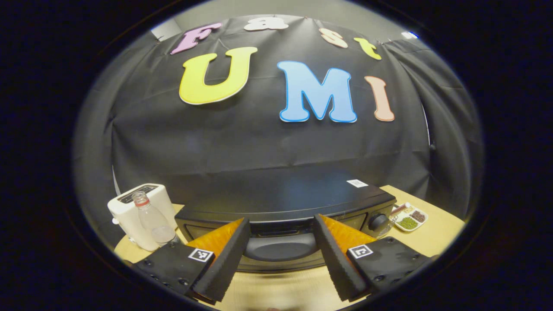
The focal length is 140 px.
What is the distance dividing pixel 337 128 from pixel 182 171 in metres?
0.66

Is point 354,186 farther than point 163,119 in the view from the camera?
No

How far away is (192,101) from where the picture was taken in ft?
1.38

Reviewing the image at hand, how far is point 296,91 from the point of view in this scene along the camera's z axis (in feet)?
1.57

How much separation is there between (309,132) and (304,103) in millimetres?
132

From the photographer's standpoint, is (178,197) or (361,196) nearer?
(361,196)

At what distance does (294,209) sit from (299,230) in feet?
0.11

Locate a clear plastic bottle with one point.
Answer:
(152, 220)

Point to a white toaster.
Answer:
(133, 211)

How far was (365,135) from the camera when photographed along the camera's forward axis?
537 millimetres

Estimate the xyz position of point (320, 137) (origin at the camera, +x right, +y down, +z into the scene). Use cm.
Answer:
(17.2, -9.1, 51.4)

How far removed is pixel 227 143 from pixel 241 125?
0.300 ft

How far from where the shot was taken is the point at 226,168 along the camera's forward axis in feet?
1.59

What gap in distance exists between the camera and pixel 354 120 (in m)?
0.52

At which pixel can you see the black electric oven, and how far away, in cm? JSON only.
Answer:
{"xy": [284, 203], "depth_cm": 19.1}

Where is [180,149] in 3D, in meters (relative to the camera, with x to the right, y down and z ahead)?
(-0.374, -0.037, 0.445)

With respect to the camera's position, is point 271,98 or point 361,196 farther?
point 271,98

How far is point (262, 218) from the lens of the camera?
15.5 centimetres

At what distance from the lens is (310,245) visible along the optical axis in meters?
0.11

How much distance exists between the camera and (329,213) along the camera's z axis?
0.16 meters
